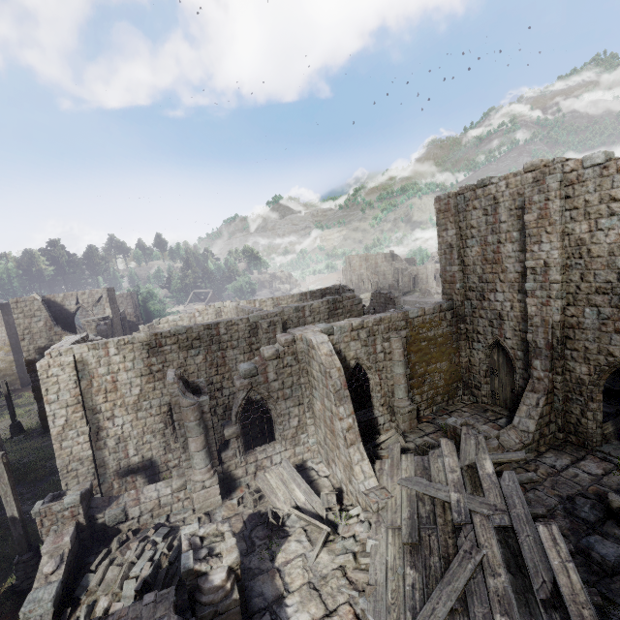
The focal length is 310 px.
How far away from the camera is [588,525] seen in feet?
31.4

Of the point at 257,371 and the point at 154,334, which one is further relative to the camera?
the point at 154,334

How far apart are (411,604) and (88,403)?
14408 millimetres

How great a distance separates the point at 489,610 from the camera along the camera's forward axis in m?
7.10

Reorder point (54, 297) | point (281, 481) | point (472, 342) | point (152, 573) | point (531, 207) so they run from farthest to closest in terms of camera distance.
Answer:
1. point (54, 297)
2. point (472, 342)
3. point (531, 207)
4. point (281, 481)
5. point (152, 573)

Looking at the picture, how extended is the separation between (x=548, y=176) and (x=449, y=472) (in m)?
11.9

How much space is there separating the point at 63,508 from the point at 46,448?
588 inches

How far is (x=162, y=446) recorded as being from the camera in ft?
50.6

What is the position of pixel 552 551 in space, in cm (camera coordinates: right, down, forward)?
(587, 585, 750)

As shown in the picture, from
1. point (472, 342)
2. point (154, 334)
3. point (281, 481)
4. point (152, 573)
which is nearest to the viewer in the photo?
point (152, 573)

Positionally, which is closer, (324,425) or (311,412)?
(324,425)

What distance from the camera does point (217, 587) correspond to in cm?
754

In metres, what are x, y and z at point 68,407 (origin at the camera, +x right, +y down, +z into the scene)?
(-10.53, 4.24, 13.50)

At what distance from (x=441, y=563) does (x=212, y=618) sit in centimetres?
593

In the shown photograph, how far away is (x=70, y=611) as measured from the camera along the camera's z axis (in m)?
8.87

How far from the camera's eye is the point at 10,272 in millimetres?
70812

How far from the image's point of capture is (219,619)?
293 inches

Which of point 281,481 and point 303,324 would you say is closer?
point 281,481

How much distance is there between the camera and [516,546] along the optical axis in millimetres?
7965

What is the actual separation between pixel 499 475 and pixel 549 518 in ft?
5.56

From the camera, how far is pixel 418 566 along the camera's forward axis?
8445 mm

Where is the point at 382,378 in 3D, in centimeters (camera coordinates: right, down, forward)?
(372, 352, 1597)

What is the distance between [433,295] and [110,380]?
66072mm
